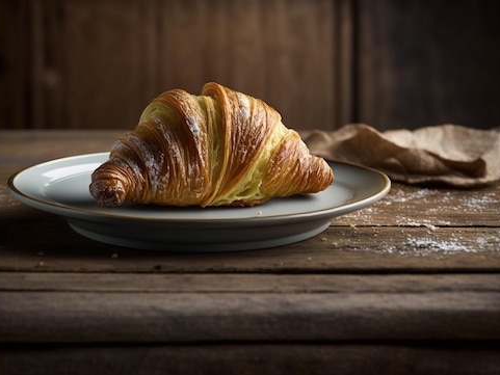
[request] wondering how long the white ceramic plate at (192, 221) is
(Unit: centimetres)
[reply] The actual length of the white ceramic plate at (192, 221) is close to 22.1 centimetres.
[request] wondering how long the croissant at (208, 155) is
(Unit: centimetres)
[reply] The actual length of the croissant at (208, 155) is close to 14.4 centimetres.
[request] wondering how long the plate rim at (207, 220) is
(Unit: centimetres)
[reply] The actual length of the plate rim at (207, 220) is close to 21.9 centimetres.
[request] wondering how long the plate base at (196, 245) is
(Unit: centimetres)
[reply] The actual length of the plate base at (196, 245) is close to 14.8 centimetres.
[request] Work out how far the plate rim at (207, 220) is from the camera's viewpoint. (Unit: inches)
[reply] The plate rim at (207, 220) is at a depth of 26.5 inches.
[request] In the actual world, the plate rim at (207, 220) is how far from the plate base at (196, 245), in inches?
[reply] The distance separating the plate rim at (207, 220) and the plate base at (196, 245) is roughly 1.7 inches.
